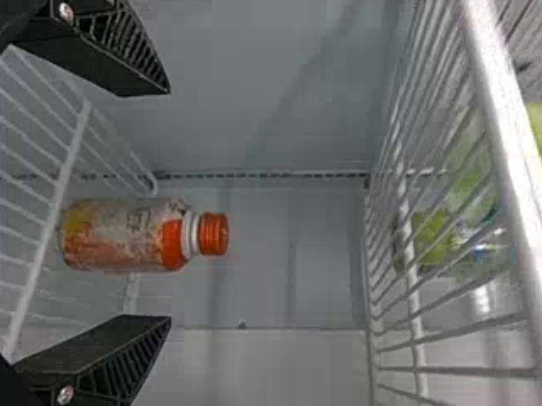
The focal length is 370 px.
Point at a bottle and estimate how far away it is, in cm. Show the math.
Position in the image: (131, 235)
Edges: (58, 235), (227, 235)
Apparent size = 227 − 58 = 169 px
Physical size ≈ 13.2 cm
Distance = focal length × physical size ÷ apparent size = 370 × 13.2 ÷ 169 = 28.9 cm
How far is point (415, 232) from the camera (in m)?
0.240
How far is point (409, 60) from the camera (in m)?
0.268
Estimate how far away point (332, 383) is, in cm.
40.0
